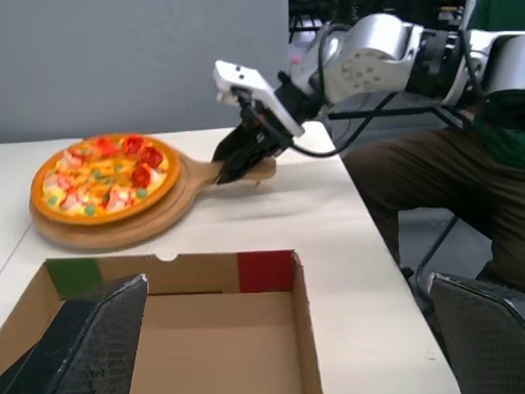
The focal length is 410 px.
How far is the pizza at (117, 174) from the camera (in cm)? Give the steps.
True span ≈ 14.9 cm
Endpoints: (41, 184), (174, 168)
Span in the image = √((174 - 41)² + (184 - 168)²) = 134 px
Distance from the camera = focal length × true span / span in the image = 410 × 14.9 / 134 = 45.6 cm
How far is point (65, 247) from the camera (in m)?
0.428
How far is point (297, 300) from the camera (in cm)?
32.3
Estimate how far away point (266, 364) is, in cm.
30.1
